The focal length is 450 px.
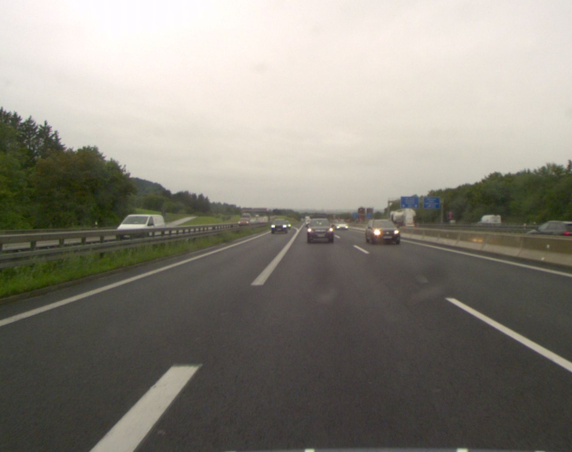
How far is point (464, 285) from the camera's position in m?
10.6

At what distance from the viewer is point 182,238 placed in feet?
80.6

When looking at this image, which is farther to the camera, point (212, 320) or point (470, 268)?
point (470, 268)

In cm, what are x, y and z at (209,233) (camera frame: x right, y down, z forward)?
(-511, 49, 3113)

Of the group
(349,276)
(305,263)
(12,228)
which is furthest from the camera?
(12,228)

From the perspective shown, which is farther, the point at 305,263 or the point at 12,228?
the point at 12,228

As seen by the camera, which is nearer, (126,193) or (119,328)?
(119,328)

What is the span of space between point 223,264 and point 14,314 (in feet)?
30.1

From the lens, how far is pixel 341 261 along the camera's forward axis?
57.1 feet

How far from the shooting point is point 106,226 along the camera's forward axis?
5298cm

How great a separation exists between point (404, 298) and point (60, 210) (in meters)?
52.5

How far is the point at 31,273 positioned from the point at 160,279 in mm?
3393

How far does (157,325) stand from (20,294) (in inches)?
180

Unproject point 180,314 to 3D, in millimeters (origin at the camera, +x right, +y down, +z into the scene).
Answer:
(-1921, 1634, 8515)

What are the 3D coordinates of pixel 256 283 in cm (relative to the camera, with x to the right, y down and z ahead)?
(-74, 151, 1204)

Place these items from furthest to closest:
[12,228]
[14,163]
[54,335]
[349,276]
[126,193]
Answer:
[126,193] → [14,163] → [12,228] → [349,276] → [54,335]

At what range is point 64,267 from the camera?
13409 mm

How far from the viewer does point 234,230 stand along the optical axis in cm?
4214

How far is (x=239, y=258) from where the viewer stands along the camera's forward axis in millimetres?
19815

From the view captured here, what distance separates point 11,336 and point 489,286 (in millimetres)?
9480

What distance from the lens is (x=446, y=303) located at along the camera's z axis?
8.40m

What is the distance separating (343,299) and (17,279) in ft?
24.7

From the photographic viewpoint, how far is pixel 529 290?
9.50 meters
